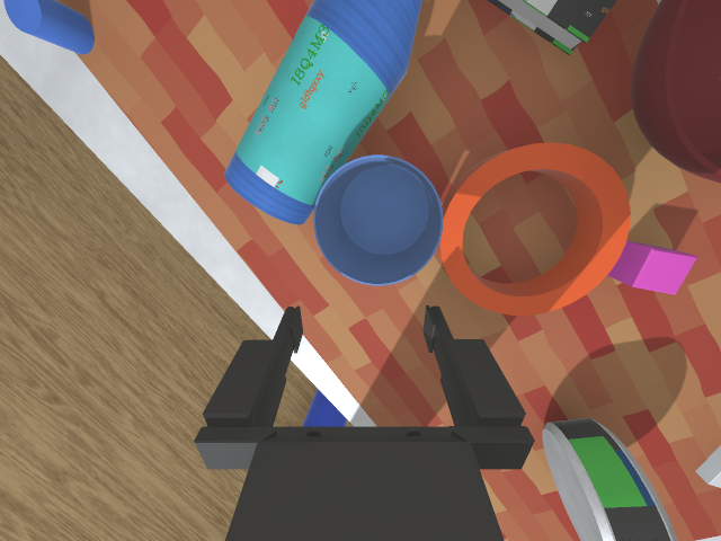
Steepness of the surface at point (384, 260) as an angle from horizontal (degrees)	89°
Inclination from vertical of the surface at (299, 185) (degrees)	48°
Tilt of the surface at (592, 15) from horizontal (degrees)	0°
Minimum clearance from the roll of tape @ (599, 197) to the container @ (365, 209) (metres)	0.006 m
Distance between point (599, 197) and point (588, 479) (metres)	0.166 m
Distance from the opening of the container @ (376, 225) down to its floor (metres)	0.057 m
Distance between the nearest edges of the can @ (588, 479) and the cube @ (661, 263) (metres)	0.097 m
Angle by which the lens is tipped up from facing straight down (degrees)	20°
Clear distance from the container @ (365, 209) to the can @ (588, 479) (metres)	0.163 m
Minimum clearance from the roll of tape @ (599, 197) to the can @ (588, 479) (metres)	0.090 m
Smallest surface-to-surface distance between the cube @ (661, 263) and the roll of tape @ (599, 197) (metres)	0.014 m
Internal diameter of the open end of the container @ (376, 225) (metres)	0.061 m
